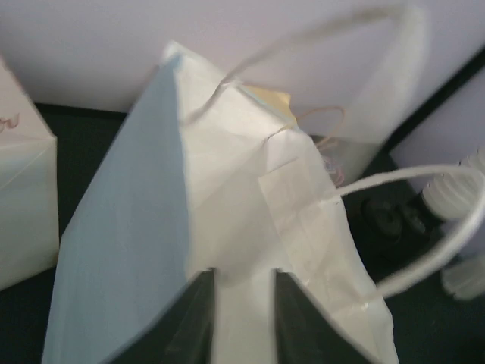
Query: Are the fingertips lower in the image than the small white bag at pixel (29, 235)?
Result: Yes.
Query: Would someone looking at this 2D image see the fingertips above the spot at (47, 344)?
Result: Yes.
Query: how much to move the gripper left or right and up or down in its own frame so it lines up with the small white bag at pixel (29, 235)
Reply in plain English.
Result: In the end effector's frame, pointing the fingers straight at the small white bag at pixel (29, 235) calls for a shift of 197 mm left and 85 mm down.
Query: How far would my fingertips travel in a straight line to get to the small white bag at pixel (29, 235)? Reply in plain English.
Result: The distance separating the small white bag at pixel (29, 235) from the fingertips is 258 mm.
